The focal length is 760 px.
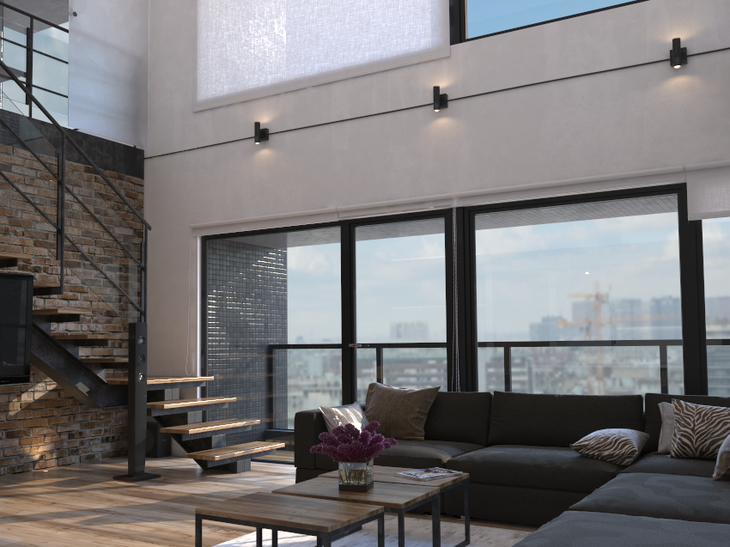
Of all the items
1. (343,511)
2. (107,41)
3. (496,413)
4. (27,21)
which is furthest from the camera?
(27,21)

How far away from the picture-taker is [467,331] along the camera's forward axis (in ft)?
18.8

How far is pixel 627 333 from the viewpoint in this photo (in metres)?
5.17

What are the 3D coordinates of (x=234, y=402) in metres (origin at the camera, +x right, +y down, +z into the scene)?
(-1.17, 1.16, 6.81)

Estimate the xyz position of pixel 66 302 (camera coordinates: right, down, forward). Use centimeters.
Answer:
(-260, 26, 662)

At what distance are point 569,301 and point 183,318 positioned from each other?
359cm

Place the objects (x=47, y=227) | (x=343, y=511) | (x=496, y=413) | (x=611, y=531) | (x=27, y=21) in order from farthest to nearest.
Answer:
(x=27, y=21), (x=47, y=227), (x=496, y=413), (x=343, y=511), (x=611, y=531)

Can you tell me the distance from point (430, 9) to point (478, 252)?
1941mm

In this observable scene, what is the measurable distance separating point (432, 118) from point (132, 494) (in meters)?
3.54

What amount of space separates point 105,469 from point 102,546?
2619mm

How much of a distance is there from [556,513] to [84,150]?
5.16 m

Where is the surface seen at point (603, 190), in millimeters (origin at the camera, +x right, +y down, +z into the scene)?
(1631, -569, 5246)

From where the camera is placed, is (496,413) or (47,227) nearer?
(496,413)

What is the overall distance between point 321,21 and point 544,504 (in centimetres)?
441

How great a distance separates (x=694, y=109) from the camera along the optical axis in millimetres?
4994

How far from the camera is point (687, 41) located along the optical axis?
505 cm

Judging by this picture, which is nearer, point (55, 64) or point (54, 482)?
point (54, 482)

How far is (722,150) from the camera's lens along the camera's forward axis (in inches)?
192

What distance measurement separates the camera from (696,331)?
16.1ft

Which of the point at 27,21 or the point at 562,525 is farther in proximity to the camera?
the point at 27,21

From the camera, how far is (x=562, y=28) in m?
5.48

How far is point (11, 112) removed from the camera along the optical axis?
17.1ft

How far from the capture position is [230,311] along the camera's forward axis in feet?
22.7
